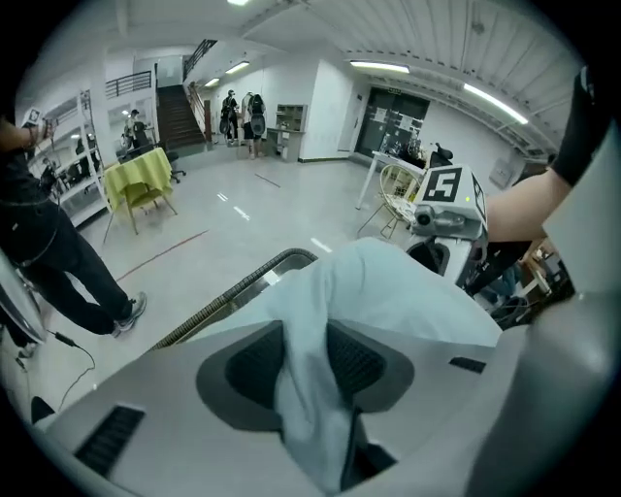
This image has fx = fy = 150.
The spot at pixel (194, 137) closer than the spot at pixel (267, 221)? Write 1 for yes and 0 for no.
0
The spot at pixel (179, 218) closer than the spot at pixel (431, 257)? Write 1 for yes and 0 for no.
0
The spot at pixel (222, 194) closer than the spot at pixel (212, 235)? Write 1 for yes and 0 for no.
0
Judge whether the spot at pixel (338, 190) lies more than 150 cm away from the camera. Write 1 for yes and 0 for no.
1
Say how far the spot at pixel (431, 257) is from the spot at pixel (267, 221). No need to be exact.
approximately 142 cm
Estimate the true distance between the spot at pixel (338, 190) and the spot at pixel (194, 137). No need to be exact.
approximately 475 cm
From the spot at pixel (179, 218), how far is the spot at pixel (222, 194)? No need to be exact.
approximately 65 cm
